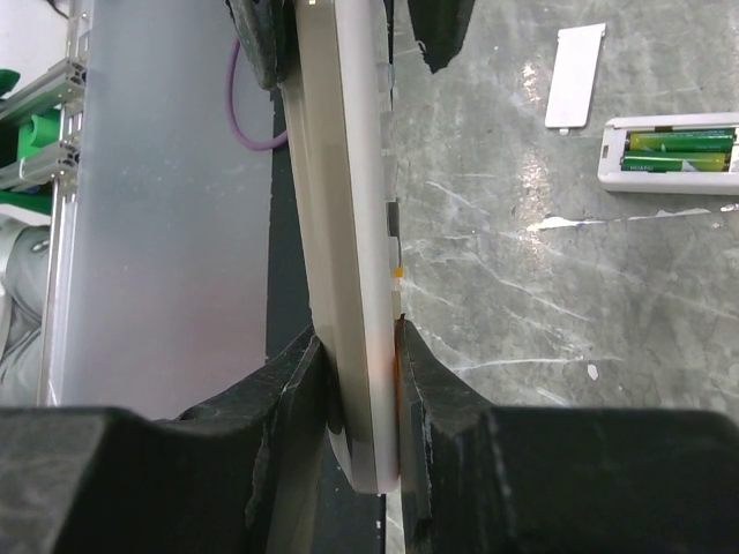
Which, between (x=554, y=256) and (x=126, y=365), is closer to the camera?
(x=554, y=256)

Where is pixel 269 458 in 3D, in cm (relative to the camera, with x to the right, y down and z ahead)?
(-1.6, 2.8, 6.9)

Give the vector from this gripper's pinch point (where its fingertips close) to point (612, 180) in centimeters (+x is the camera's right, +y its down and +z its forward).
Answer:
(12.7, -6.7, 8.5)

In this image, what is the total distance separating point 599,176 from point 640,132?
0.029 metres

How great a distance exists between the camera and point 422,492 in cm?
6.0

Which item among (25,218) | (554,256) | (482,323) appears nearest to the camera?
(554,256)

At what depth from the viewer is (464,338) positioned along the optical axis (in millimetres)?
293

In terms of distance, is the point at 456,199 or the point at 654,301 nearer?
the point at 654,301

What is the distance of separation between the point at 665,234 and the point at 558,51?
0.129 meters

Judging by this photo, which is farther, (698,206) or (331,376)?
(698,206)

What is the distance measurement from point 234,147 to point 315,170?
14.79 inches

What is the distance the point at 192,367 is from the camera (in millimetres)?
440

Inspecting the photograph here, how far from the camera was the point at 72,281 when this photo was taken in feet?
1.973

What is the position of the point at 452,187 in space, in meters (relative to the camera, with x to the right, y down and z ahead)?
(0.050, -0.059, 0.309)

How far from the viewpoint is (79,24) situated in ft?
2.157

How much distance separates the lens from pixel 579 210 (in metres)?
0.263

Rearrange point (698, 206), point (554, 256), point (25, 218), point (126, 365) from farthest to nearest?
point (25, 218) → point (126, 365) → point (554, 256) → point (698, 206)

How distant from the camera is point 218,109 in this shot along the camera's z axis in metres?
0.453

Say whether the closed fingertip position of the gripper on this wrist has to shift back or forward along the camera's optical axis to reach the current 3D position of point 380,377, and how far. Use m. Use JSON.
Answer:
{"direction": "back", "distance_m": 0.038}

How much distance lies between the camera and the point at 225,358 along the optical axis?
41.4cm

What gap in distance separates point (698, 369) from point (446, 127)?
208 millimetres

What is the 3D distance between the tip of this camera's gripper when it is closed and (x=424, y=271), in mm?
171

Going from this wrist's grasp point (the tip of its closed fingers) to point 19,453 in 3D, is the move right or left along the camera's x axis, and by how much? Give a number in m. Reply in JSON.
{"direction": "left", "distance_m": 0.021}

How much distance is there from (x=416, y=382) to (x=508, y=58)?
271mm

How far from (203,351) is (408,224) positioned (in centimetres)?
24.2

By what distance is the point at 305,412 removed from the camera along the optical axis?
10.0 cm

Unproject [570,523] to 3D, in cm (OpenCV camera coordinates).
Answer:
(1.3, 1.7, 3.0)
